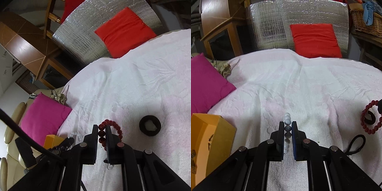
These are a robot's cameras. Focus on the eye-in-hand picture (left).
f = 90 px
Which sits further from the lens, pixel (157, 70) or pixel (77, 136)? It would be pixel (77, 136).
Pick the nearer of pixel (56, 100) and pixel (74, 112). Pixel (74, 112), I think.
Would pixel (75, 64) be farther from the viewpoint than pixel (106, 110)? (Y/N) Y
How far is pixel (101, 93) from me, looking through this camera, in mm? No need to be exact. It's roughly 386 millimetres from the lens.
